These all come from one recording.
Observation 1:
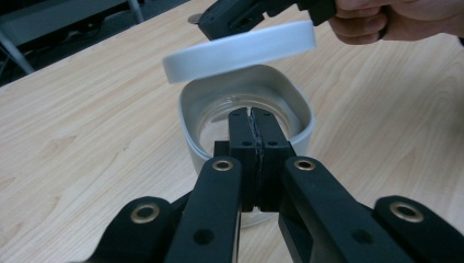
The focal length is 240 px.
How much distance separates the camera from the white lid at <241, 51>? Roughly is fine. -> 5 in from the camera.
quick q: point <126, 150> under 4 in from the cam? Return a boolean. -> false
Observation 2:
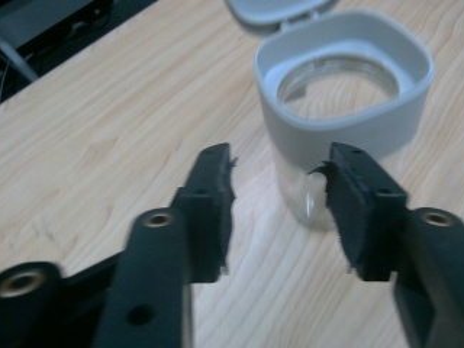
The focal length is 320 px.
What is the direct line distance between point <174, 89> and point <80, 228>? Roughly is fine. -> Close to 6 in.
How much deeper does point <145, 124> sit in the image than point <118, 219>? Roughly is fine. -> Roughly 2 in.
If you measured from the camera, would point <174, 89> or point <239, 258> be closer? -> Point <239, 258>, it seems.
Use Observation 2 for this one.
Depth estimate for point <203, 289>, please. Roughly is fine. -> About 8 in.
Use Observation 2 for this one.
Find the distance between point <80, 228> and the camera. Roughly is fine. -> 10 in.
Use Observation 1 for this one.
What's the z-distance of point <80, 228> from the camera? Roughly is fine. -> It's about 8 in away.
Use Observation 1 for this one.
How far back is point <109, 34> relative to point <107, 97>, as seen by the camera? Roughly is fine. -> Depth difference is 56 in.
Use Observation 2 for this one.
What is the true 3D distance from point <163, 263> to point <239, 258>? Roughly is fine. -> Estimated: 6 in.
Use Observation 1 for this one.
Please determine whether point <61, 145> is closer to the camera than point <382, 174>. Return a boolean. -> false
